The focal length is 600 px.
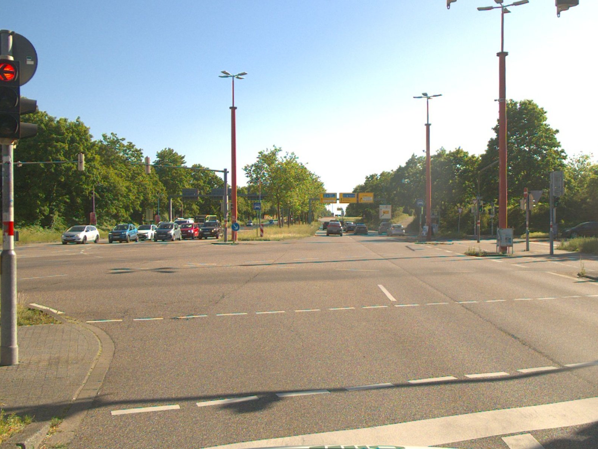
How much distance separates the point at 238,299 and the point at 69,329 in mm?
4037

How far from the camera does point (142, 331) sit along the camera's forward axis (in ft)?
29.3

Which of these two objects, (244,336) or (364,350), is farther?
(244,336)

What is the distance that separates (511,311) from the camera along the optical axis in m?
10.9

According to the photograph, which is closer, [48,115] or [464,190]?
[48,115]

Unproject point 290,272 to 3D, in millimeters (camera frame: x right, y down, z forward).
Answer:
(-246, 1414, 18779)

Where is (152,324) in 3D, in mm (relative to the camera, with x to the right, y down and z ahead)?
(-2298, 1500, 9579)

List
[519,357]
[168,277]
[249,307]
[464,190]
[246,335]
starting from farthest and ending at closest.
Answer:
[464,190] > [168,277] > [249,307] > [246,335] > [519,357]

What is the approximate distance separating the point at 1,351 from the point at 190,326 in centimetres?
264

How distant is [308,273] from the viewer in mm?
18463

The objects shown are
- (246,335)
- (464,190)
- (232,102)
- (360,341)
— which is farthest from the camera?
(464,190)

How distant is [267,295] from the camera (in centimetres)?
1308

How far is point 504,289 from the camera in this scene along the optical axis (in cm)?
1431

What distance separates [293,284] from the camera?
15.1 meters

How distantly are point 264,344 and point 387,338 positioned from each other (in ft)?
5.67

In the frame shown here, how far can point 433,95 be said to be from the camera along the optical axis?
54.4 metres

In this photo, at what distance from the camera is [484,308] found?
36.6 feet

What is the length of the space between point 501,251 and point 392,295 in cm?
1895

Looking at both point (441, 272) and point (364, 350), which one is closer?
point (364, 350)

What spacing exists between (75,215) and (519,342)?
7978 cm

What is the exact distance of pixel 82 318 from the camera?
1032 centimetres

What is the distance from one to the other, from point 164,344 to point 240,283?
7.64 metres

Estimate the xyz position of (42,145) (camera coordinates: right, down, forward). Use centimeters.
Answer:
(-2636, -776, 6323)
